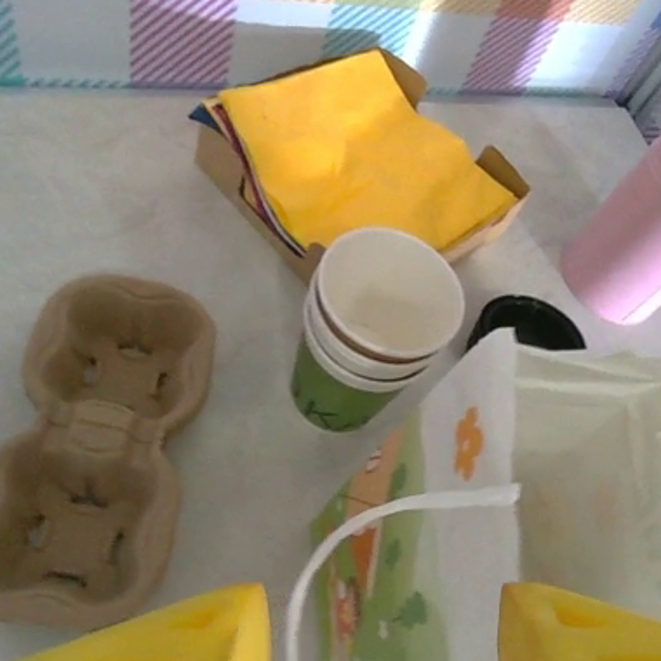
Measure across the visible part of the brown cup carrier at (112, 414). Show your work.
Real size ≈ 21.3 cm
Edge pixels: (32, 623), (163, 283)
Size in the image = sqrt((163 - 32)^2 + (623 - 283)^2) = 364 px
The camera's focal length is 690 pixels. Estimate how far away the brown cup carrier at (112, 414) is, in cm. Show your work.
Distance from the camera = focal length * real size / size in the image = 690 * 21.3 / 364 = 40.4 cm
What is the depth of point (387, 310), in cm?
38.3
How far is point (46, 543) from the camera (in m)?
0.387
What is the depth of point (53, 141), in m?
0.542
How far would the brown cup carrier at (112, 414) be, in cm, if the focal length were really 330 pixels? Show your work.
Distance from the camera = focal length * real size / size in the image = 330 * 21.3 / 364 = 19.3 cm
